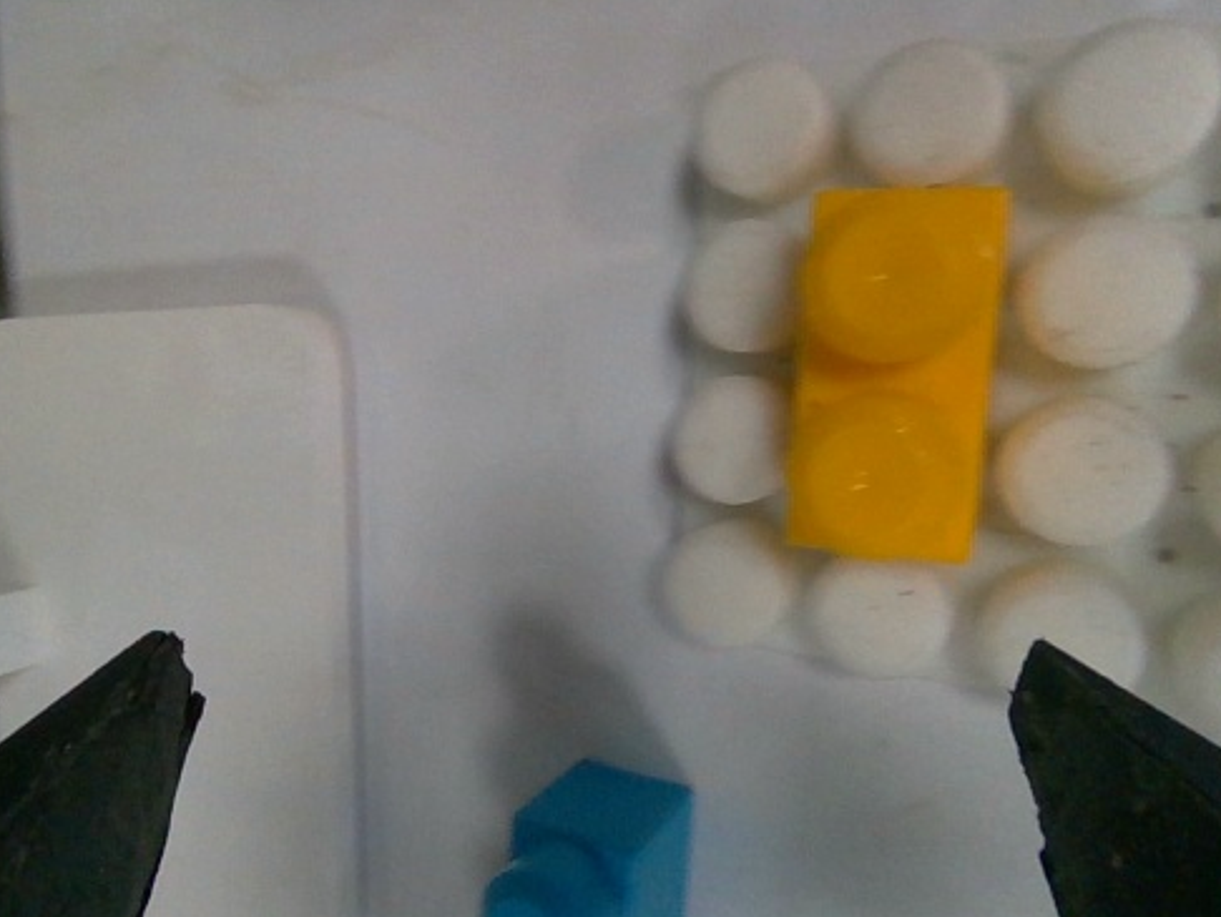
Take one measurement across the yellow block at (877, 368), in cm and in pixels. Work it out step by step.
Actual size ~ 3.7 cm
Edge pixels: (798, 362), (989, 377)
Apparent size = sqrt((989 - 798)**2 + (377 - 362)**2) = 192 px
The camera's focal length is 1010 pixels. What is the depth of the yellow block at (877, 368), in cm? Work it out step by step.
Depth = focal length * actual size / apparent size = 1010 * 3.7 / 192 = 19.5 cm
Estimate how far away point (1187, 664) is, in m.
0.197
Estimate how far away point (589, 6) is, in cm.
26.8
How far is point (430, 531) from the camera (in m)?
0.318
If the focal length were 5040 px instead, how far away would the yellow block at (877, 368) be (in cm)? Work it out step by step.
Depth = focal length * actual size / apparent size = 5040 * 3.7 / 192 = 97.1 cm
